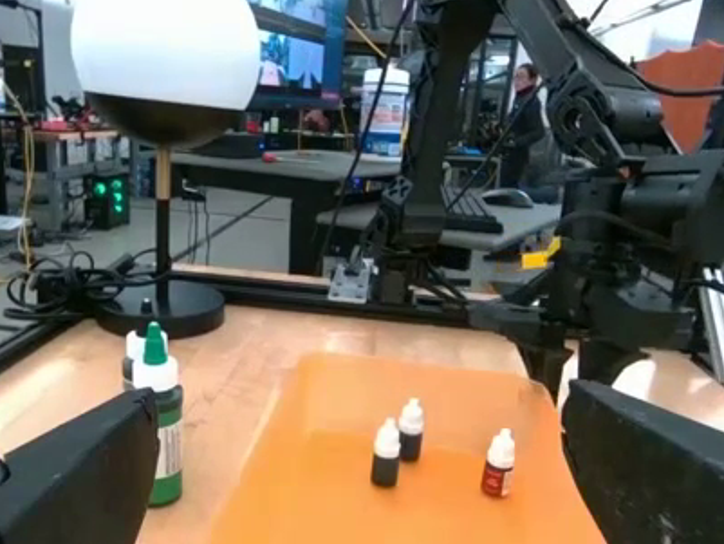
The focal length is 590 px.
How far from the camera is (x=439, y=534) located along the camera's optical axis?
14.54 inches

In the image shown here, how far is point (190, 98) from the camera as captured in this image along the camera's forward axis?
1.840ft

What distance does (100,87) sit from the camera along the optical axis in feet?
1.790

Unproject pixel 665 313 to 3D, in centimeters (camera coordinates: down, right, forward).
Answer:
(3.0, 21.1, 43.1)

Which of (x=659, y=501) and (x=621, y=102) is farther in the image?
(x=621, y=102)

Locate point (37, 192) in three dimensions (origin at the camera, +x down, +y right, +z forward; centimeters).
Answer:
(-61.4, -249.6, 426.9)

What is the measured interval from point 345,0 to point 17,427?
158.0cm

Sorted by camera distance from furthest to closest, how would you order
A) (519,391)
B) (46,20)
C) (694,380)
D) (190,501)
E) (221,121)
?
1. (46,20)
2. (694,380)
3. (221,121)
4. (519,391)
5. (190,501)

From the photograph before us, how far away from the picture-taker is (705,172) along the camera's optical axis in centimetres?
41.5

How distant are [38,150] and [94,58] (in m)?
4.166

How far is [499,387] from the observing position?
455 mm

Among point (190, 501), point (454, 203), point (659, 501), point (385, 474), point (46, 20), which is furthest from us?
point (46, 20)

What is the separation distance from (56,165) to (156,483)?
4.264 metres

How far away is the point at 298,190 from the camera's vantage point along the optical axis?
1.149 metres

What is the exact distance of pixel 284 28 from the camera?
1429mm

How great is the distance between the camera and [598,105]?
465mm

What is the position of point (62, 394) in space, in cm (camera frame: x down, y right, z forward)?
(10.7, -26.3, 48.3)

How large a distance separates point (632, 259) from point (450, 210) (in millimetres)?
622

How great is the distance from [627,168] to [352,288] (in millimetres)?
418

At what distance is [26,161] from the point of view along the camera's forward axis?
12.106 feet

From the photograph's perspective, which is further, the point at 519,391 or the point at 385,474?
the point at 519,391

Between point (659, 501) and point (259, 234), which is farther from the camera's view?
point (259, 234)

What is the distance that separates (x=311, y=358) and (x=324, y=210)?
2.305 feet
